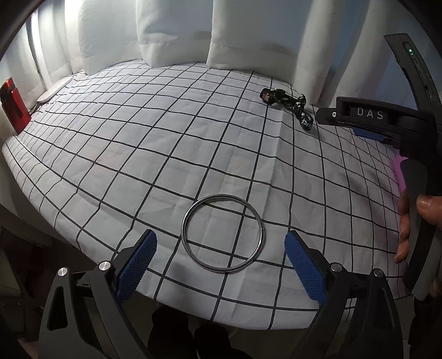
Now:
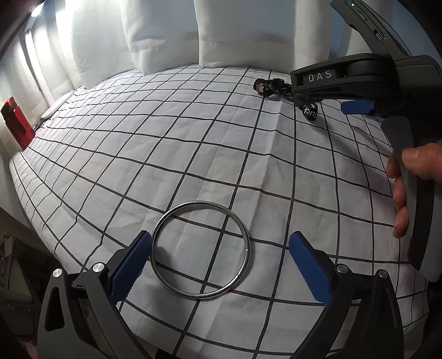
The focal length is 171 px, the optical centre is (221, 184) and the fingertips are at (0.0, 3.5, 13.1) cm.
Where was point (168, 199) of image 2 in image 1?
[196, 189]
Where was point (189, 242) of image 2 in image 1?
[218, 223]
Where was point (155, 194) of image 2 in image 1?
[183, 184]
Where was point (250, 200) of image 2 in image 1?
[262, 192]
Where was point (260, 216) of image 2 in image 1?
[270, 204]
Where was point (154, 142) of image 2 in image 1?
[175, 137]
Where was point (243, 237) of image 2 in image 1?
[258, 220]
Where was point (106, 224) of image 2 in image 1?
[137, 210]
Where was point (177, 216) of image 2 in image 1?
[206, 203]
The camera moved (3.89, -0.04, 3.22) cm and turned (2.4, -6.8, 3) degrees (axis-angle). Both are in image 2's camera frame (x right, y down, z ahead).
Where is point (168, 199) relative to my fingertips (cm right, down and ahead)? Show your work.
Match in image 1: (196, 189)
Lens distortion: small
With the camera's turn undone = (196, 189) rotated by (-2.4, 6.8, -3) degrees = (217, 197)
Parallax in x = 217 − 168 = 49 px
Pixels from centre = 217 − 221 = -4 px
Depth = (focal length × move right − pixels from centre × move ahead) ÷ parallax = (171 × 3.89 − (-4) × 3.22) ÷ 49 = (665.19 − (-12.88)) ÷ 49 = 678.07 ÷ 49 = 13.8 cm
Right of the camera ≈ -4.5 cm
Down from the camera ≈ 1.3 cm
From the fingertips = (right, down, depth) − fingertips = (-4.5, 1.3, 13.8) − (0.0, 3.5, 13.1) = (-4.5, -2.2, 0.7) cm
Between the fingers? no
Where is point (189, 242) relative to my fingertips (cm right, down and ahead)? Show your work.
Match in image 1: (218, 223)
Lens distortion: small
With the camera's turn undone = (218, 223) rotated by (-2.4, 6.8, -3) degrees = (241, 230)
Parallax in x = 241 − 189 = 52 px
Pixels from centre = 241 − 221 = 20 px
Depth = (focal length × move right − pixels from centre × move ahead) ÷ parallax = (171 × 3.89 − 20 × 3.22) ÷ 52 = (665.19 − 64.4) ÷ 52 = 600.79 ÷ 52 = 11.6 cm
Right of the camera ≈ -2.3 cm
Down from the camera ≈ 4.1 cm
From the fingertips = (right, down, depth) − fingertips = (-2.3, 4.1, 11.6) − (0.0, 3.5, 13.1) = (-2.3, 0.6, -1.5) cm
Between the fingers? maybe
